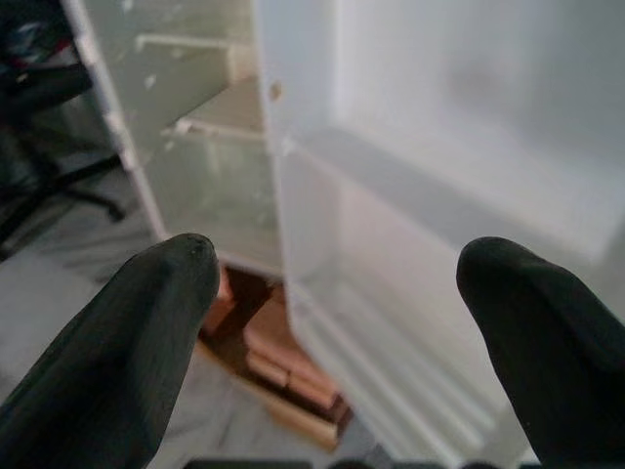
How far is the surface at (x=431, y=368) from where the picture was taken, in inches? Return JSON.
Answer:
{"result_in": 19.4}
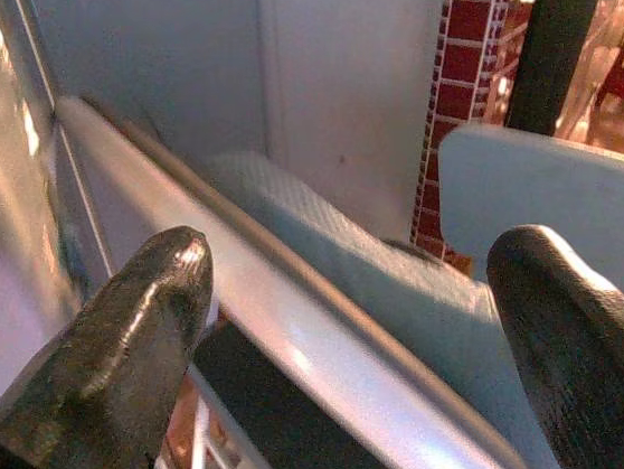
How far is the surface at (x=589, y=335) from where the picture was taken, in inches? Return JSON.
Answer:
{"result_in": 2.7}
